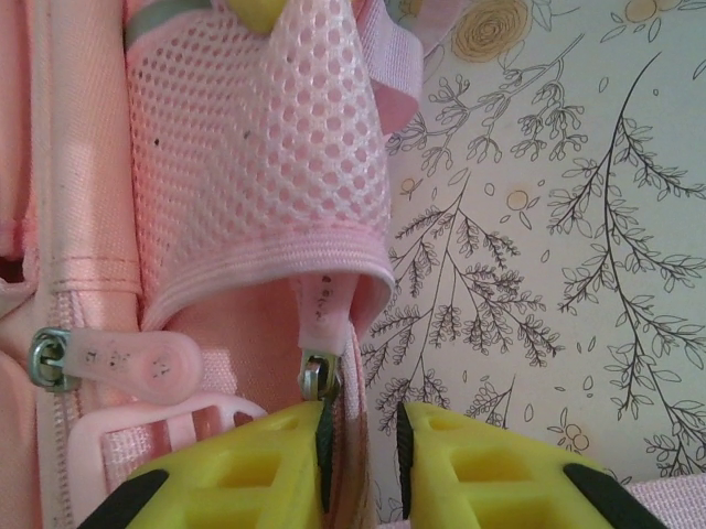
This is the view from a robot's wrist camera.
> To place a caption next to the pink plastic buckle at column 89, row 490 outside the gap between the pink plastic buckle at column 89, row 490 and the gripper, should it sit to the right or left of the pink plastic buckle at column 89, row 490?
left
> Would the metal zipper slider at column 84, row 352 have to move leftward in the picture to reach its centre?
no
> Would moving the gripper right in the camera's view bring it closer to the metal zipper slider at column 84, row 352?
no
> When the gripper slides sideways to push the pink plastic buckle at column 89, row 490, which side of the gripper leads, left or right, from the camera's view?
left
